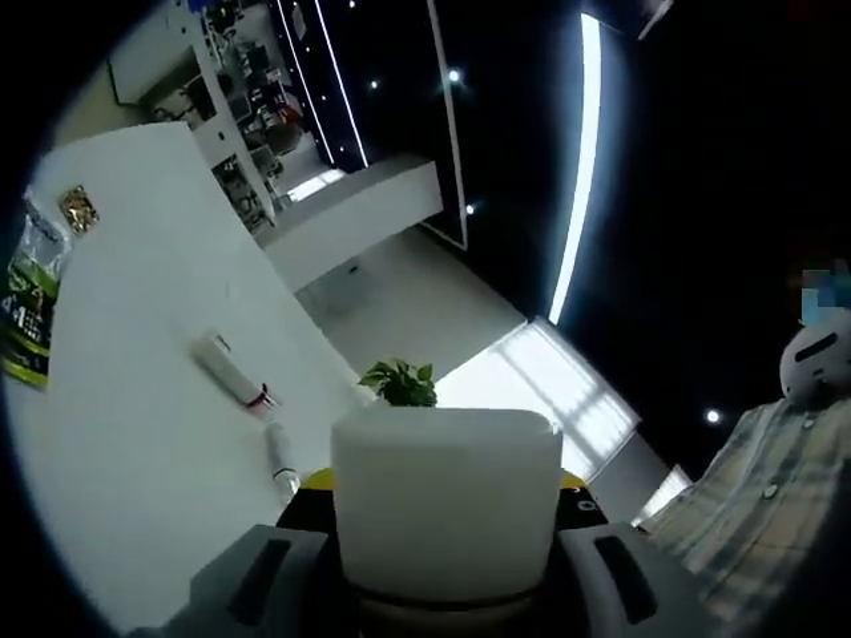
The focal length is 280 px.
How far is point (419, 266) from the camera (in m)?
3.62
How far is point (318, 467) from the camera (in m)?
0.44
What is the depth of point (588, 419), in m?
2.40
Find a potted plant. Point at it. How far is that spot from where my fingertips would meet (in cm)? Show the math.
Where the fingertips would meet: at (433, 443), depth ~ 12.4 cm
Potted plant: at (403, 384), depth ~ 119.1 cm
Ahead = object depth - fingertip depth = 119.1 - 12.4 = 106.7 cm
Right of the fingertips ~ -14.9 cm
Down from the fingertips ~ 16.2 cm
Straight-line distance = sqrt(ahead**2 + right**2 + down**2) = sqrt(106.7**2 + (-14.9)**2 + 16.2**2) = 108.9 cm
